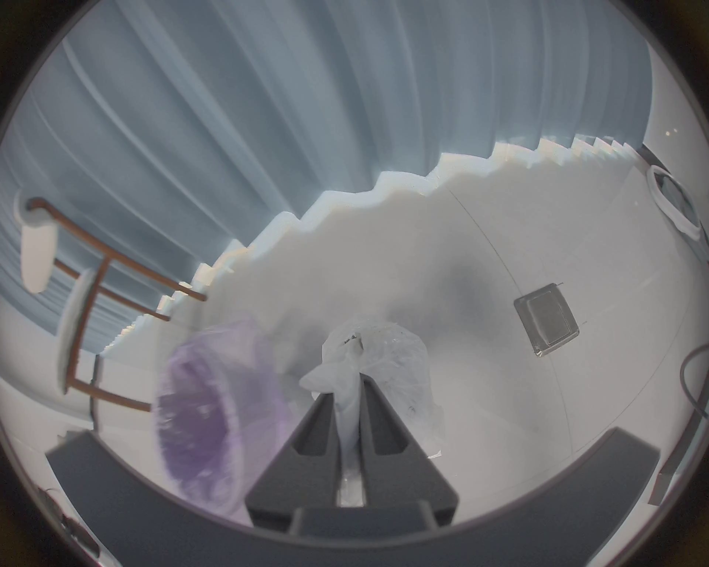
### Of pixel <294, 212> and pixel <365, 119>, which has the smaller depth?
pixel <365, 119>

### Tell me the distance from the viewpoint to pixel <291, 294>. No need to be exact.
around 488 millimeters

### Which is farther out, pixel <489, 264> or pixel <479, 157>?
pixel <479, 157>

